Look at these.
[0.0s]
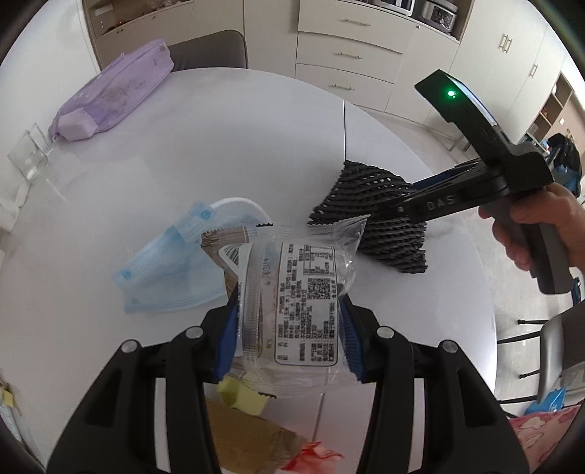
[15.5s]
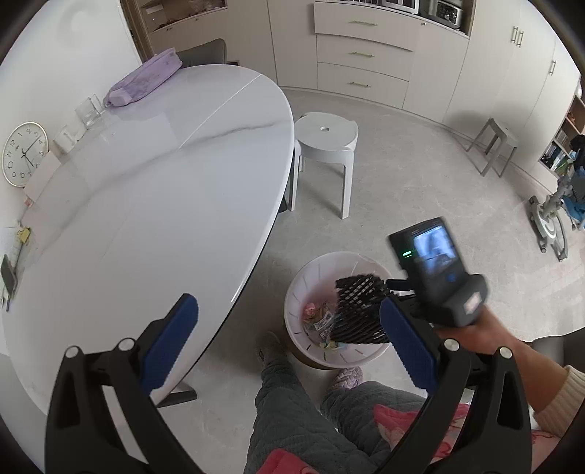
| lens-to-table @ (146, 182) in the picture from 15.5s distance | 13.1 in |
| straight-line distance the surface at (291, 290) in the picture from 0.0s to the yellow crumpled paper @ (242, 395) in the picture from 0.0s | 3.9 in |
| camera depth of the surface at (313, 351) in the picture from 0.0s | 3.6 in |
